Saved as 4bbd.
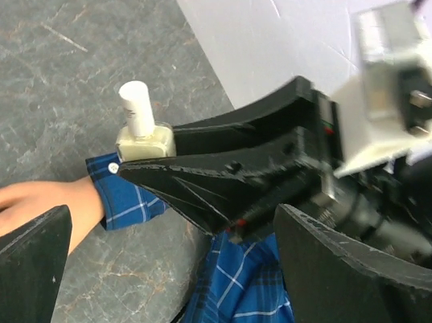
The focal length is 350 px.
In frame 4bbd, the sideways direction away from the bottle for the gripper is right.
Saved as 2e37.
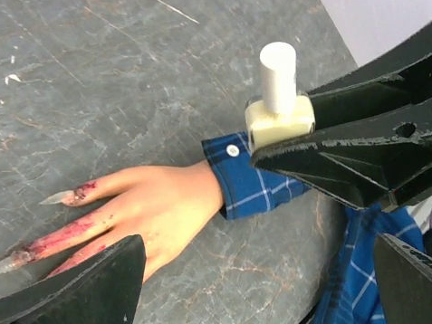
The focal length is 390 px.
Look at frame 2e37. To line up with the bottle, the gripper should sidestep right.
